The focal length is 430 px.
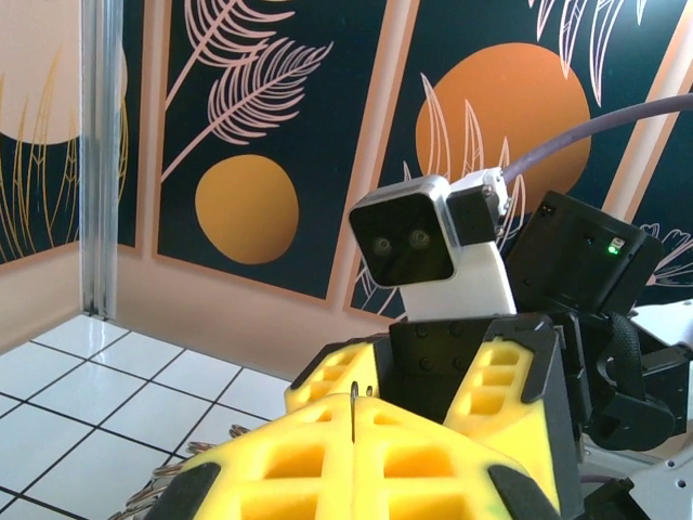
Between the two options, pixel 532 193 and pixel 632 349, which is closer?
pixel 632 349

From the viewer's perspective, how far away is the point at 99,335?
670 millimetres

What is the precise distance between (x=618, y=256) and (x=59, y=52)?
715 mm

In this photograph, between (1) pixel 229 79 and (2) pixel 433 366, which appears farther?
(1) pixel 229 79

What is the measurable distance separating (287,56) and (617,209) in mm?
505

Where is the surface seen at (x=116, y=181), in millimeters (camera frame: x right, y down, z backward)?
(-382, -135, -712)

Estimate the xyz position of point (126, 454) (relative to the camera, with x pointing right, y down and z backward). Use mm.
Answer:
(-246, 216, -477)

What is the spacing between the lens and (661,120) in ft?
1.766

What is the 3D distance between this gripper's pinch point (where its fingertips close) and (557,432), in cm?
6.8

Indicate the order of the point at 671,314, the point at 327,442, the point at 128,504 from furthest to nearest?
the point at 128,504
the point at 671,314
the point at 327,442

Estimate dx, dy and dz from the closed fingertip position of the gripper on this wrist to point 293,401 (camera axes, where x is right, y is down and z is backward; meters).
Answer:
(-0.020, 0.018, -0.066)

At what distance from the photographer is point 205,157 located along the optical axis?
2.218ft

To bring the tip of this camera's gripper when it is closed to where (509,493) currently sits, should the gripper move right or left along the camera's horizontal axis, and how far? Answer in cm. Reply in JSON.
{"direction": "right", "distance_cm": 2.1}

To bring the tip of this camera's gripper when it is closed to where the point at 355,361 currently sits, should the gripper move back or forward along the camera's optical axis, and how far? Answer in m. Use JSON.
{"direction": "forward", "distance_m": 0.079}

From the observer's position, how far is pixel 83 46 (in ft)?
2.039

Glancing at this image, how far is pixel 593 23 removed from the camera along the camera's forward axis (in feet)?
1.710

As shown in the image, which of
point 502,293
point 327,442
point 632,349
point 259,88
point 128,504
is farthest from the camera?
point 259,88

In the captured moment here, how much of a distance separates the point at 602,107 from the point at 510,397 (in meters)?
0.563

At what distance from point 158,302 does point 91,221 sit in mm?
177

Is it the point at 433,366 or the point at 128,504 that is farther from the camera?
the point at 128,504

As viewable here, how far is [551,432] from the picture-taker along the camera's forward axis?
11.8 cm

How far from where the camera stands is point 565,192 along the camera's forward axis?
588 mm

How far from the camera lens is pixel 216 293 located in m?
0.741

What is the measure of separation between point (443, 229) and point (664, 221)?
564mm

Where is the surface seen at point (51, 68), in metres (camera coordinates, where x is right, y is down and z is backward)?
(-0.405, -0.267, -0.586)

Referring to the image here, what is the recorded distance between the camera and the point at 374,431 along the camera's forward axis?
7.4 cm

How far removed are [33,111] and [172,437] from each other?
47.3 cm
